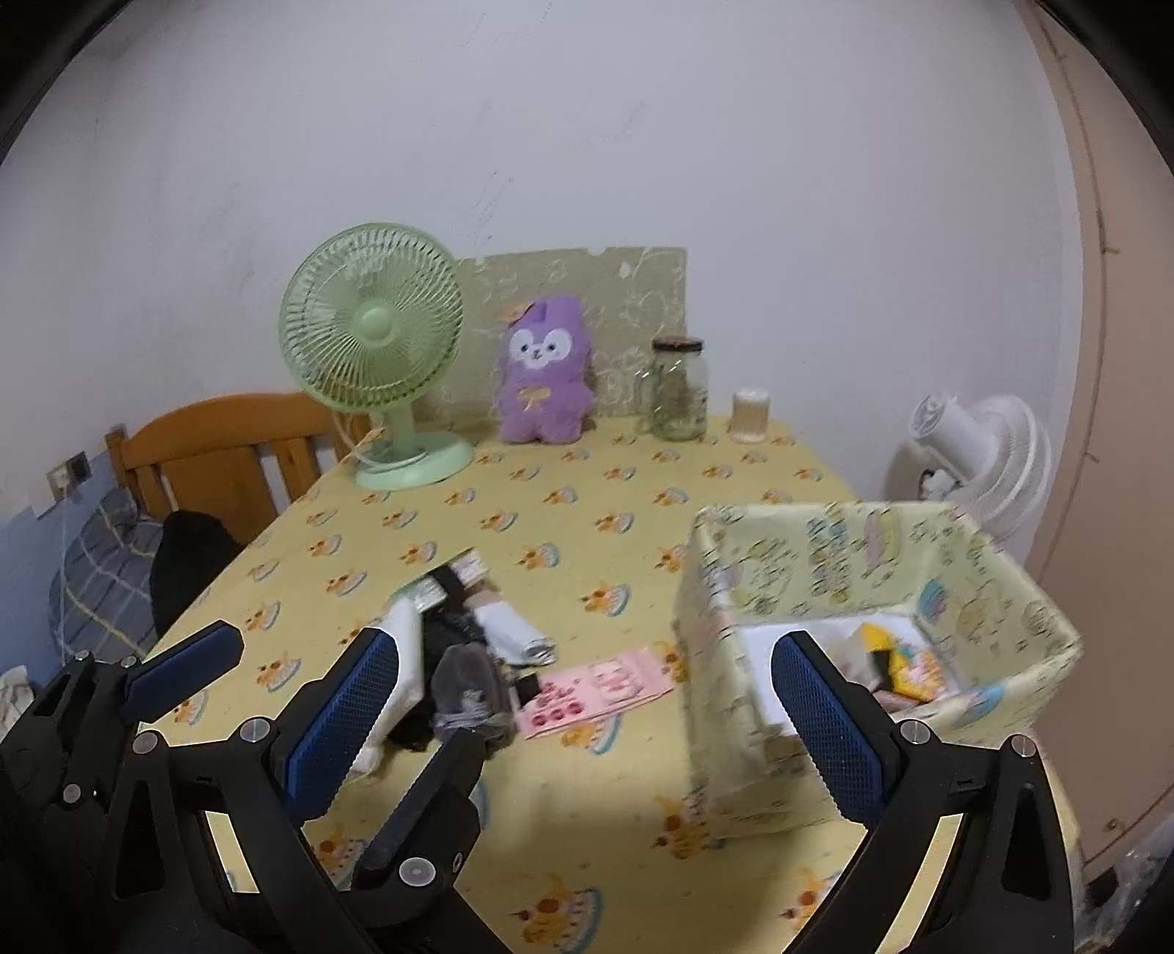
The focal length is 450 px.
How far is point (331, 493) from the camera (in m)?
0.550
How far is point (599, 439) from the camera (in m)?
0.658
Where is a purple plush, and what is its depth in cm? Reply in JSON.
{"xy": [544, 398], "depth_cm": 62.3}
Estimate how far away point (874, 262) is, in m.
0.588
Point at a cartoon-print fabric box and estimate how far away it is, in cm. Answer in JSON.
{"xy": [792, 561], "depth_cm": 25.9}
